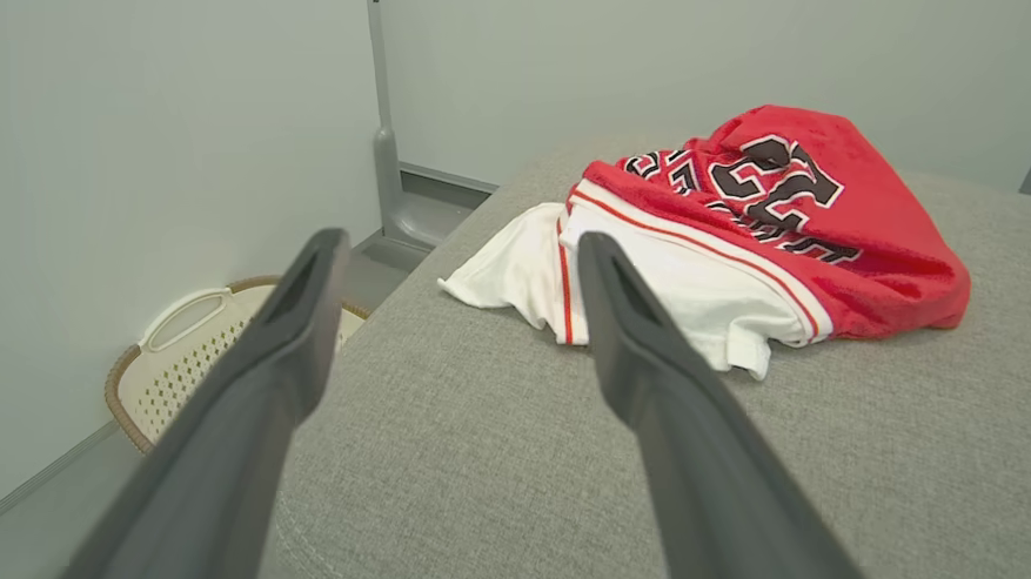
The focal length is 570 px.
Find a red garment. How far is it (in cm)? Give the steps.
Pixel: (782, 186)
Edge pixels: (700, 138), (962, 314)
Size in the image = √((962 - 700)² + (314 - 138)²) = 316 px
Physical size ≈ 19.5 cm
Depth = focal length · physical size / size in the image = 570 · 19.5 / 316 = 35.2 cm
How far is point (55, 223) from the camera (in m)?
0.52
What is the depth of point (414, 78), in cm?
106.0
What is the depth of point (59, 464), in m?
0.59
